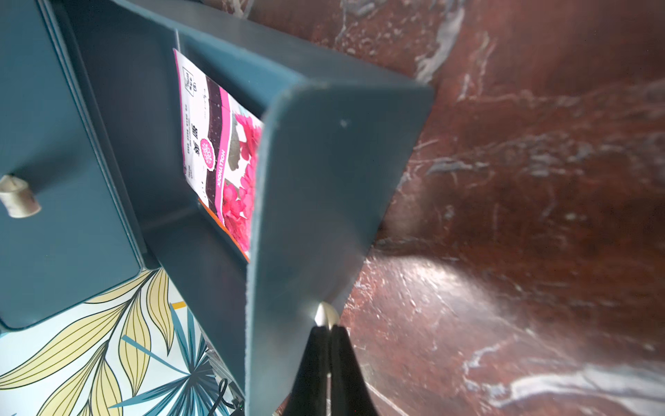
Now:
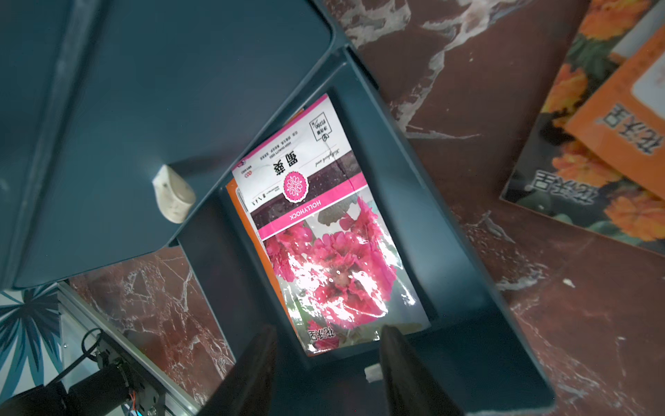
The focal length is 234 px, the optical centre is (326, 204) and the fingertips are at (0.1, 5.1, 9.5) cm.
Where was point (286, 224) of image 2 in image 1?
[220, 194]
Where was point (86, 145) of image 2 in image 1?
out of view
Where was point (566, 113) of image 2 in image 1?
out of view
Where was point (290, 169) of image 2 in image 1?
[199, 142]
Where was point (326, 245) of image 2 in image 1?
[247, 189]
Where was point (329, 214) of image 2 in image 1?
[233, 154]
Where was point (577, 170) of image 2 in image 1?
out of view
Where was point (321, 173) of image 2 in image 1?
[210, 122]
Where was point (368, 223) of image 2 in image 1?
[253, 133]
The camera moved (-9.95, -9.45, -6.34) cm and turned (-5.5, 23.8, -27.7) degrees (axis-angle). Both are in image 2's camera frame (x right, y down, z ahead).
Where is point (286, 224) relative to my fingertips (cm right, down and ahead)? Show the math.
Match in image 1: (220, 194)
Lens distortion: small
With the camera's turn undone = (220, 194) rotated by (5.5, -23.8, 27.7) degrees = (98, 69)
Parallax in x = 98 - 286 = -188 px
Pixels from centre = 98 - 326 = -228 px
Depth = (focal length * move right - pixels from centre * move ahead) / parallax = (234 * (-9.95) - (-228) * (-6.34)) / (-188) = (-2328.3 - 1445.52) / (-188) = -3773.82 / (-188) = 20.1 cm
Right of the camera = (x - centre x) * depth / focal length = (286 - 326) * 20.1 / 234 = -3.4 cm
Down from the camera = (y - centre y) * depth / focal length = (224 - 204) * 20.1 / 234 = 1.7 cm
From the fingertips = (right, down, depth) - fingertips = (-3.4, 1.7, 20.1) - (0.1, 5.1, 9.5) = (-3.5, -3.4, 10.6) cm
Is that point where the fingertips would close? no
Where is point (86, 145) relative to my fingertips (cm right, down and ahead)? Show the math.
Match in image 1: out of view, so can't triangulate
Estimated depth ~ 7.6 cm
Right of the camera = (x - centre x) * depth / focal length = (86 - 326) * 7.6 / 234 = -7.8 cm
Down from the camera = (y - centre y) * depth / focal length = (145 - 204) * 7.6 / 234 = -1.9 cm
From the fingertips = (right, down, depth) - fingertips = (-7.8, -1.9, 7.6) - (0.1, 5.1, 9.5) = (-7.9, -7.0, -1.9) cm
Is that point where the fingertips would close? no
